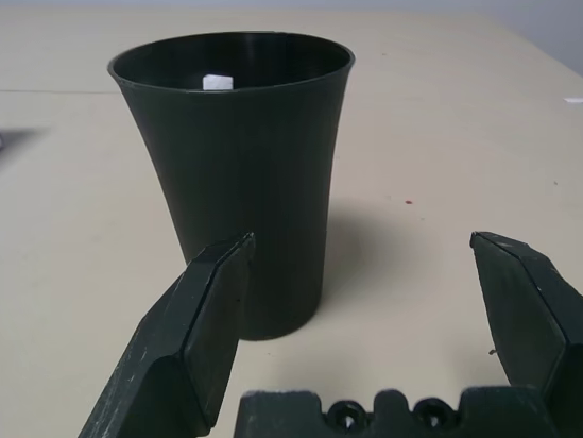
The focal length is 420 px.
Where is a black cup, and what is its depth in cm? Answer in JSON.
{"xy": [241, 155], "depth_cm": 12.7}
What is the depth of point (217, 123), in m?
0.119
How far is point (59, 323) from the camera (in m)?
0.191
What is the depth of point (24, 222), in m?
0.258
